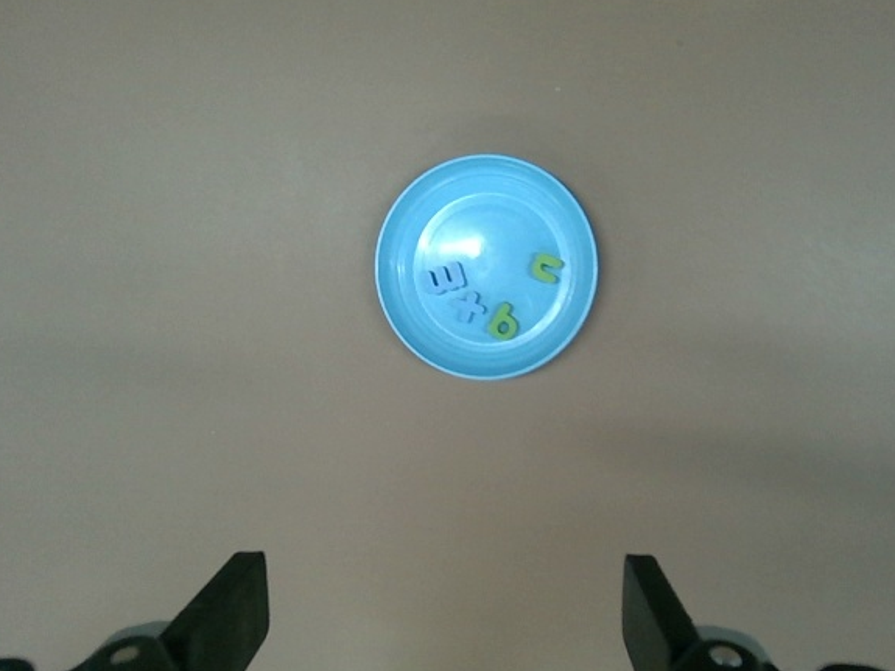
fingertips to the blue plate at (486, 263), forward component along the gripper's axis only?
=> Approximately 40.7 cm.
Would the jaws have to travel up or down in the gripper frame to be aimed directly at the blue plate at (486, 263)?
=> Up.
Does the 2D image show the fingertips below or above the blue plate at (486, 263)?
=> Below.
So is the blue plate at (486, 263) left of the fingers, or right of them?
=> Right.
